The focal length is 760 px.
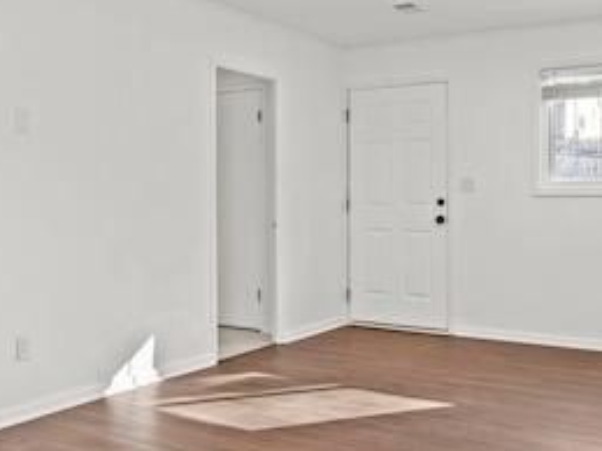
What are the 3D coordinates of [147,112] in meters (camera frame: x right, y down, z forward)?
(-0.98, -0.72, 4.76)

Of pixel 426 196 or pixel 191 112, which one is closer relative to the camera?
pixel 191 112

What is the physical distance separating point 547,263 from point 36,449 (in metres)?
4.17

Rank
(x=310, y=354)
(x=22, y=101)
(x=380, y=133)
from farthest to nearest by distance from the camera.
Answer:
(x=380, y=133) > (x=310, y=354) > (x=22, y=101)

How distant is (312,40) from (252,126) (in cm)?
94

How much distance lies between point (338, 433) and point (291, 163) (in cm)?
289

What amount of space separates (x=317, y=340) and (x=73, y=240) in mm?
2661

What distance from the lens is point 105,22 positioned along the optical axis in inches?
175

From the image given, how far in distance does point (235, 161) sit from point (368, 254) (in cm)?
150

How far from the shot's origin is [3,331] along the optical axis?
3903mm

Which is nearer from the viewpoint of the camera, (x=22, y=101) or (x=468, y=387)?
(x=22, y=101)

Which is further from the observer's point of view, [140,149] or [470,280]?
[470,280]

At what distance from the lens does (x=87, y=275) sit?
4.38 m

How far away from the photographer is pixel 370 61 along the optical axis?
691 cm

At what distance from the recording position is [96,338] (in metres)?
4.46

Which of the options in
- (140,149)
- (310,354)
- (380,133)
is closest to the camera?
(140,149)

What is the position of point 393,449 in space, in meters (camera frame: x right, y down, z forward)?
(0.43, 1.05, 3.64)

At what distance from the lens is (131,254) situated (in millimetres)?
4684

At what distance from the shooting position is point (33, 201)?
4047mm

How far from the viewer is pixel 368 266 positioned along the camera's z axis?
6.99 m

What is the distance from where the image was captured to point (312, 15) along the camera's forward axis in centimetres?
576

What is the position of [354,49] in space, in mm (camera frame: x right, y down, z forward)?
(491, -1638, 7003)

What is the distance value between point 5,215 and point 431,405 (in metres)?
2.56
